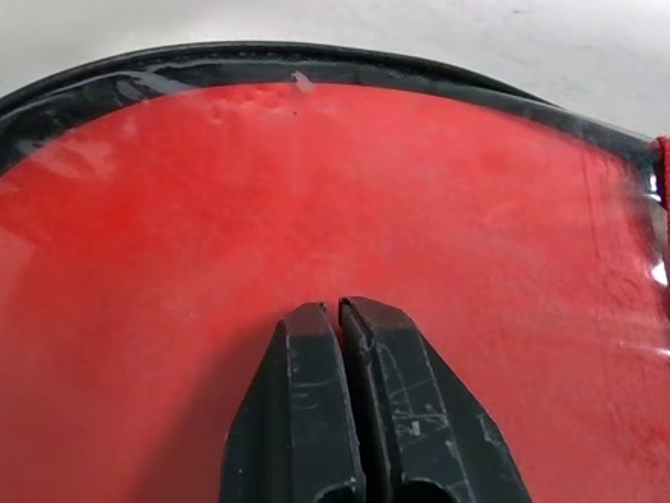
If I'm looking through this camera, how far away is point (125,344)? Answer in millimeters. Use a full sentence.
In this image, the depth of point (125,344) is roughly 99 mm.

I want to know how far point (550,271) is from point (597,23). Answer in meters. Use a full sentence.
The Euclidean distance from point (550,271) to point (597,23) measures 0.137 m.

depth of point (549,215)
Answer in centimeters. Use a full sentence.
Point (549,215) lies at roughly 13.2 cm from the camera.

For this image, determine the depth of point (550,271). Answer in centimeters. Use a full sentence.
The range from the camera to point (550,271) is 12.4 cm.

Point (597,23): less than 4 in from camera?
nope

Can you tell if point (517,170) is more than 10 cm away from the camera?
yep

